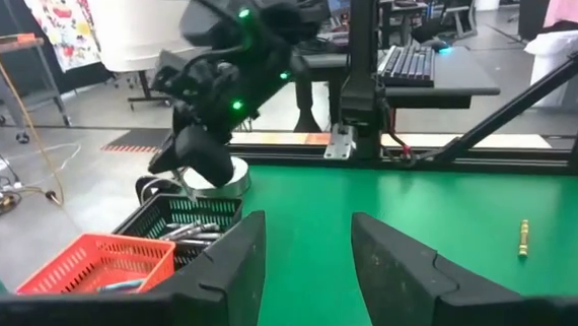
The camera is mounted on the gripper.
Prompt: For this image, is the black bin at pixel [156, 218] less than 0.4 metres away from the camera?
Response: no

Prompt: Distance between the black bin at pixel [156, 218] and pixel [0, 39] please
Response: 4.05 metres

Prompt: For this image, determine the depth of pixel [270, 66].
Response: 0.34 metres

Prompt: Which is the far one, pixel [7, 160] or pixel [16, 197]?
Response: pixel [7, 160]

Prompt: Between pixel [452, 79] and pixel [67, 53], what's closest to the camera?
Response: pixel [452, 79]

